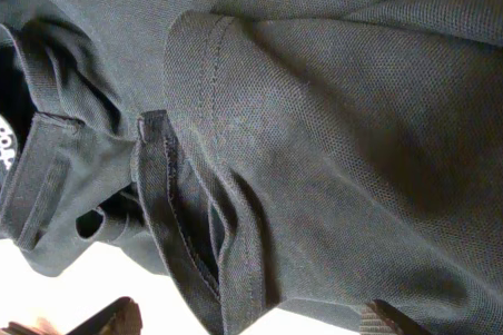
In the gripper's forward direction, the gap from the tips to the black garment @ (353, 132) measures 0.040 metres.
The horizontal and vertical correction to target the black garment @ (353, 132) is 0.033 metres right and 0.039 metres up.
